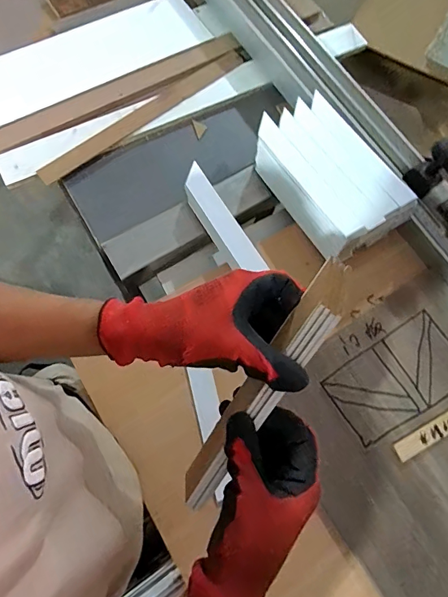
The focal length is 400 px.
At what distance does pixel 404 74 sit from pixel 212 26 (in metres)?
1.376

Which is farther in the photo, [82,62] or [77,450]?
[82,62]

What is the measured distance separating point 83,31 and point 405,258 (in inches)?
29.15

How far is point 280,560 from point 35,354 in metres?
0.265

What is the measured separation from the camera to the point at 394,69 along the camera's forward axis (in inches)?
69.46

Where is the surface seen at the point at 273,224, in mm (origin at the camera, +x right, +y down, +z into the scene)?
(86, -130, 686)

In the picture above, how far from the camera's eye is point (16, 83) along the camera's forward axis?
782 millimetres

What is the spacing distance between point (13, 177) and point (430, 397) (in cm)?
74.1

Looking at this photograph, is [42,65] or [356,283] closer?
[356,283]

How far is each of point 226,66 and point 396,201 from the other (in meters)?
0.442

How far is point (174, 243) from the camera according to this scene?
648 millimetres

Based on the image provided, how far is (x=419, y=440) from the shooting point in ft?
1.811

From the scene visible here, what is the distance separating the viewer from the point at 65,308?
0.339 metres

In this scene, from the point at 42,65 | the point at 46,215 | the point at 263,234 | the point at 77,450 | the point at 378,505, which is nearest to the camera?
the point at 77,450

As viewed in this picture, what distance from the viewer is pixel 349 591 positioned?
521mm

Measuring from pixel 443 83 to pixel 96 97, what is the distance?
5.665 feet

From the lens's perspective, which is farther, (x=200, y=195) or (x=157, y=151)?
(x=157, y=151)

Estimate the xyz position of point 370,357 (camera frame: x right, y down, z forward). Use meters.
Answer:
(0.214, 0.085, 0.589)

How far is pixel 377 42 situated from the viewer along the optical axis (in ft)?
5.626

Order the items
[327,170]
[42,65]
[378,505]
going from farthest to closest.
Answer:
[42,65]
[327,170]
[378,505]

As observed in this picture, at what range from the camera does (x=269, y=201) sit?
0.713 meters

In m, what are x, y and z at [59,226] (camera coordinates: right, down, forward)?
(-0.631, -0.281, 1.528)

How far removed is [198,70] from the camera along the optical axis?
0.755 m
